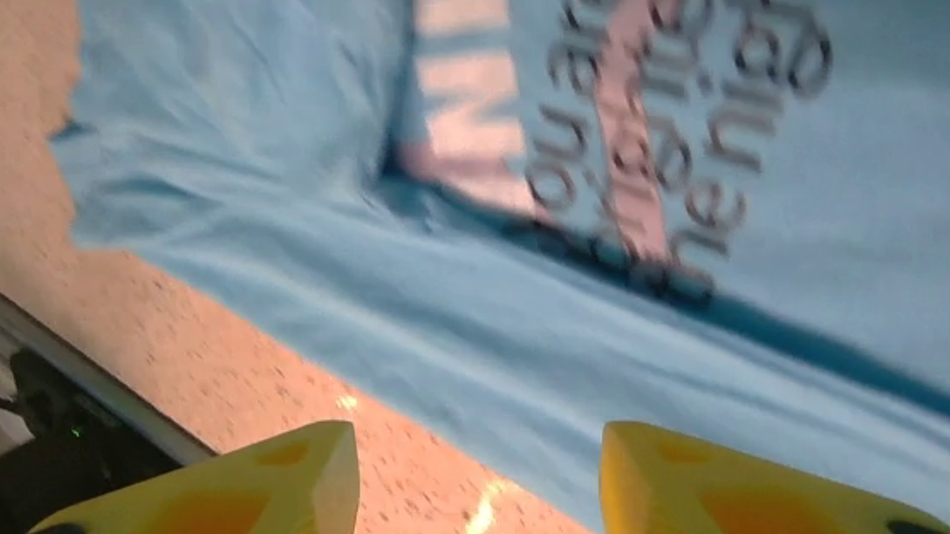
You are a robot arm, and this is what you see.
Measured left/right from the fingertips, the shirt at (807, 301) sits 3.1 in right.
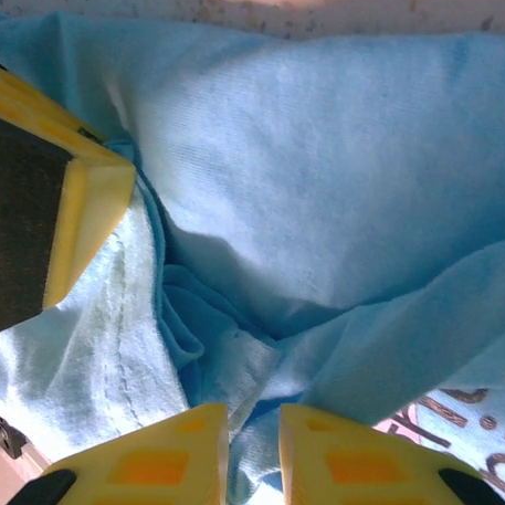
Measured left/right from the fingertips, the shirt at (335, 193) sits 0.6 in right.
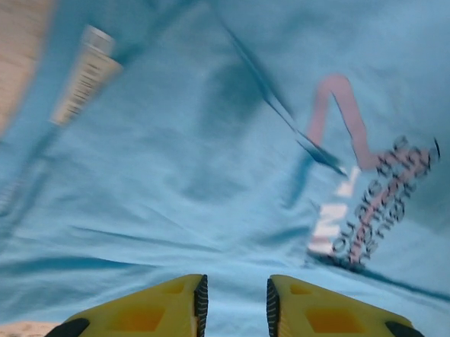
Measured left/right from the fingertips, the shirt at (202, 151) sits 0.8 in left.
